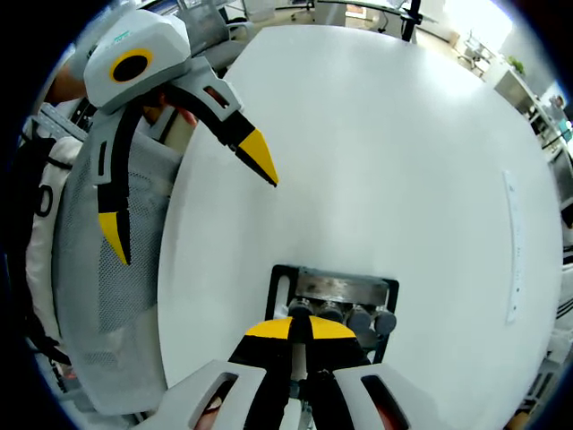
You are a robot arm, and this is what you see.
How far is the spot at (238, 273) from me, looking through this camera? Round it. -> It's about 20cm away.
What's the straight distance from the spot at (238, 273) over to the spot at (406, 235)? Round it. -> Best guess: 20cm.
Distance of the spot at (295, 246) from the lens? Round it. -> 20cm from the camera.
What's the range from the camera to the spot at (406, 235)? Round it. -> I'd say 19cm.
